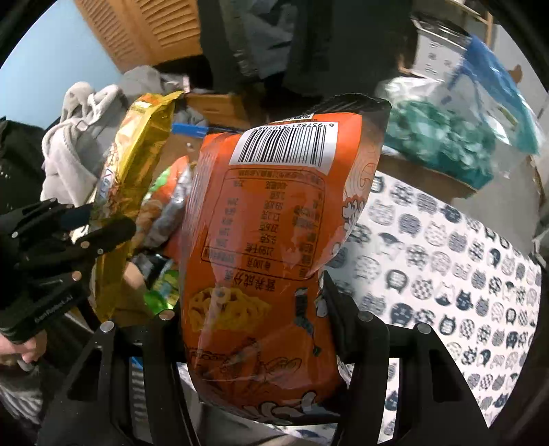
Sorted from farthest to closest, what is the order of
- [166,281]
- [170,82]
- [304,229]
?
[170,82] → [166,281] → [304,229]

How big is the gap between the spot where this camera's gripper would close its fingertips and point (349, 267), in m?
0.182

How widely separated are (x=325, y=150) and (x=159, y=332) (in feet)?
0.319

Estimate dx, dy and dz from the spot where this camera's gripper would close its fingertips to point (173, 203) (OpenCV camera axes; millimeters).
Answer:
(-123, -61, 130)

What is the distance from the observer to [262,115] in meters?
0.832

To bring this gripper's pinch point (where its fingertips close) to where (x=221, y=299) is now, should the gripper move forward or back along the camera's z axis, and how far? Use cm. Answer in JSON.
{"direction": "back", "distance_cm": 5.8}

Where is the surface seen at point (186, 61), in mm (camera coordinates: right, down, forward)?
(-367, -744, 720)

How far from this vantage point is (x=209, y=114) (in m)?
0.854

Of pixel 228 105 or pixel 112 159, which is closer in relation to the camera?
pixel 112 159

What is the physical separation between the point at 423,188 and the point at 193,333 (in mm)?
555

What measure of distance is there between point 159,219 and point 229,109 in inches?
27.42

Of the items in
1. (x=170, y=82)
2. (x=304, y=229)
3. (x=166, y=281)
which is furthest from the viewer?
(x=170, y=82)

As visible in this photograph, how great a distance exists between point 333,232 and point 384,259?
244 millimetres

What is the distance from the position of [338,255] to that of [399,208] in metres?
0.124

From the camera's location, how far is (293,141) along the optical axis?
0.080 meters

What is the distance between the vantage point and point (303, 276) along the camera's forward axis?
2.87 inches

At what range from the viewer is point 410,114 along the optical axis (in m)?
0.293

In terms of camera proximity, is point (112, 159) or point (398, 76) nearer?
point (112, 159)

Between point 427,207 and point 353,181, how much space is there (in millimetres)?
283

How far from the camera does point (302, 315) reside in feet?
0.235

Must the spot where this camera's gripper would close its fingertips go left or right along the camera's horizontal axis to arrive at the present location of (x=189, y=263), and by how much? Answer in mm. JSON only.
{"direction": "left", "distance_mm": 32}

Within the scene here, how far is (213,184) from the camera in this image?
3.30 inches

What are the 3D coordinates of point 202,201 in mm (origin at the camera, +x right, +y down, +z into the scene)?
(-26, -8, 85)

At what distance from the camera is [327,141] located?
0.259ft

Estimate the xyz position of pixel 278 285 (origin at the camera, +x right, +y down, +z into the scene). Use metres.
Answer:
(0.004, 0.022, 0.071)

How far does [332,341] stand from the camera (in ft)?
0.237
